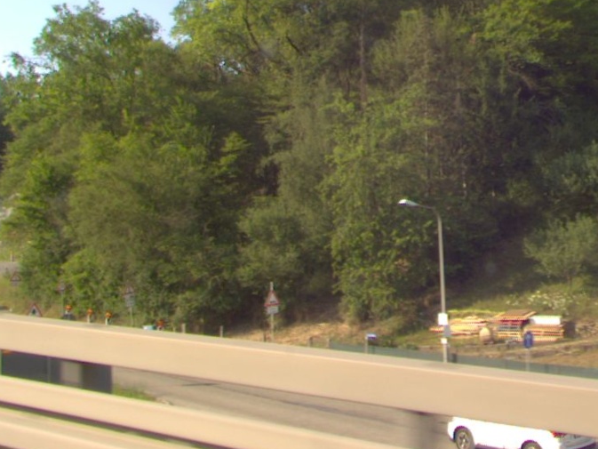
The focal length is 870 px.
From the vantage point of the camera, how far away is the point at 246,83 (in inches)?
3010

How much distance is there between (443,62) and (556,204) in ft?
38.2

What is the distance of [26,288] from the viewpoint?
72317 millimetres

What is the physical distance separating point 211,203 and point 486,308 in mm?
26988

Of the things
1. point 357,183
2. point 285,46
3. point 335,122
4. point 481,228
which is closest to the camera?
point 357,183

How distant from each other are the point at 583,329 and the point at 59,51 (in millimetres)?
48553

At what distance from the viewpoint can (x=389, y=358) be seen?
35.9m

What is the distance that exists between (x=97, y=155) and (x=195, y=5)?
24762 millimetres

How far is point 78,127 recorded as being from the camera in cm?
7014

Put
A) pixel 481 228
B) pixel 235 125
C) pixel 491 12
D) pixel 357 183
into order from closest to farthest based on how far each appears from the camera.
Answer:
pixel 357 183 → pixel 481 228 → pixel 491 12 → pixel 235 125

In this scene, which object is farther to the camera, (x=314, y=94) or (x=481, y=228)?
(x=314, y=94)

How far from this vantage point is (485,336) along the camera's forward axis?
129 feet

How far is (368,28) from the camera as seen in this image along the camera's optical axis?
5755cm

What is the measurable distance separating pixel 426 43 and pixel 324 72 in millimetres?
9752

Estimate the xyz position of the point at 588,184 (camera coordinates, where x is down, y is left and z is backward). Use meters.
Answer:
(-2.09, -15.90, -46.23)

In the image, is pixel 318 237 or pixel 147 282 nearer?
pixel 318 237

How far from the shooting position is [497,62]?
51521mm

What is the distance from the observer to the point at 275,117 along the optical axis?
215 feet

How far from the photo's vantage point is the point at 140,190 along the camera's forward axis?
53.3 m

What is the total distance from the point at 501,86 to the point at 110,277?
25514mm

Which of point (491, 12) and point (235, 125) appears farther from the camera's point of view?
point (235, 125)

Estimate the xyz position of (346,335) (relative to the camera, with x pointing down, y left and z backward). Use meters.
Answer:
(5.50, -2.51, -45.61)

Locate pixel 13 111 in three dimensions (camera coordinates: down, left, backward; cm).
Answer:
(-976, 2480, -8320)
